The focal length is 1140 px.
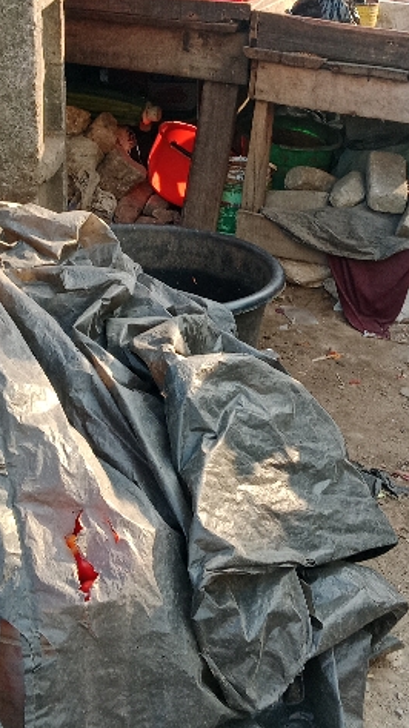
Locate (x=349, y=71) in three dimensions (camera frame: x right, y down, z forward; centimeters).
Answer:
(62, -125, 475)

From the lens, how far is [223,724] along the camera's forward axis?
253 centimetres

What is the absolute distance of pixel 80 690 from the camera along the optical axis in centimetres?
227

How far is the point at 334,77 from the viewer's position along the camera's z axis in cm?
480

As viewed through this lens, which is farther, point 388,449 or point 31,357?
point 388,449

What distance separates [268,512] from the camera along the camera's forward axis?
2.73 m

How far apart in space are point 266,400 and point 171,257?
4.40 ft

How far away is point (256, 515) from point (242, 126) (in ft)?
10.3

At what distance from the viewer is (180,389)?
2689 millimetres

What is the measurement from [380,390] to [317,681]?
6.47 ft

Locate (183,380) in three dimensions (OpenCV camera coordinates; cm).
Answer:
(-5, 4, 269)

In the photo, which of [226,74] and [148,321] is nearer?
[148,321]

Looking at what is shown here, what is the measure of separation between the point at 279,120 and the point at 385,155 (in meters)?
0.53

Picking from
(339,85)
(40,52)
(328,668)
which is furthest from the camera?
(339,85)

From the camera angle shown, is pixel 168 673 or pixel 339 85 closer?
pixel 168 673

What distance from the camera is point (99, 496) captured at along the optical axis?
238 cm

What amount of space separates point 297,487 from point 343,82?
2.49 metres

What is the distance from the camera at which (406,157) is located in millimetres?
5126

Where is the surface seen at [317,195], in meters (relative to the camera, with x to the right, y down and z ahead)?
(0.51, -0.77, 5.11)

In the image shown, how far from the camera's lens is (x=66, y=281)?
2853mm

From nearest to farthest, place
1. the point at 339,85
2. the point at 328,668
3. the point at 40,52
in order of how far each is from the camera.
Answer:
the point at 328,668 → the point at 40,52 → the point at 339,85

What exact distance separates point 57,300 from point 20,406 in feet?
1.80

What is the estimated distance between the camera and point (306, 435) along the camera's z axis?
297cm
